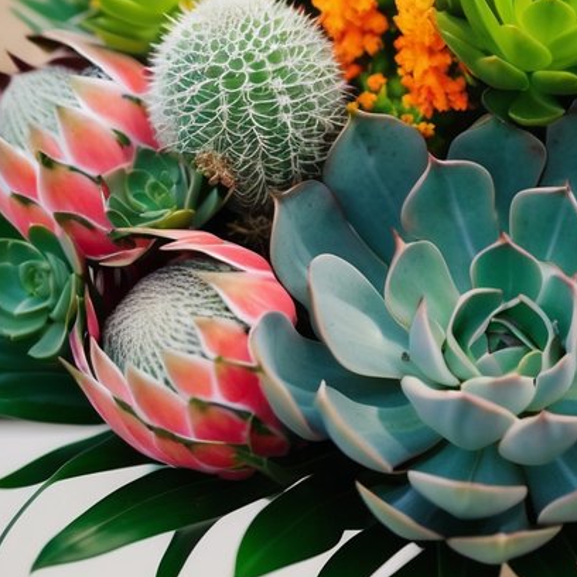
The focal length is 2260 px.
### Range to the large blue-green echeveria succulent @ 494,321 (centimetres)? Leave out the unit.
74.4

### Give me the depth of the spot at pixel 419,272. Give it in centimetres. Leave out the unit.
72.5

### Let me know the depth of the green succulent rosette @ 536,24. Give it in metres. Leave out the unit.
0.736

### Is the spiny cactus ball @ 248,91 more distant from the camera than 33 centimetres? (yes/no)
Yes.

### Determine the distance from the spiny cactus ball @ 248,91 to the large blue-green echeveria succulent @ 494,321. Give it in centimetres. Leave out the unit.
11.2

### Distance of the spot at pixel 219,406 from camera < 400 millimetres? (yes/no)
No.

